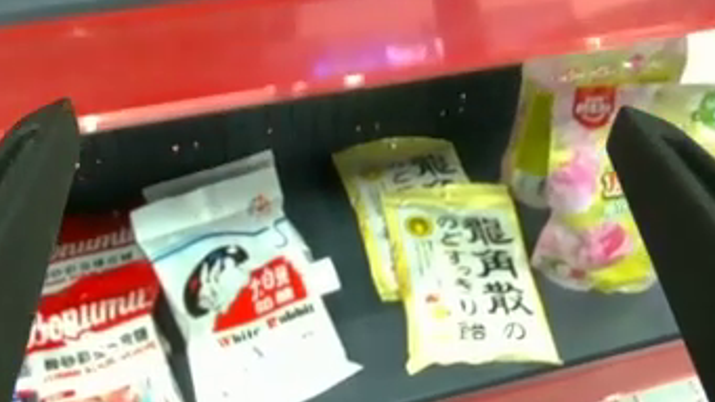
range to pixel (133, 101): 9.4 inches
3D distance between pixel (401, 158) and pixel (133, 101): 20.4 inches
pixel (640, 348) depth (from camera): 25.3 inches
distant one of pixel (625, 78), pixel (401, 158): pixel (401, 158)
pixel (428, 269) to pixel (72, 329) dist: 12.4 inches
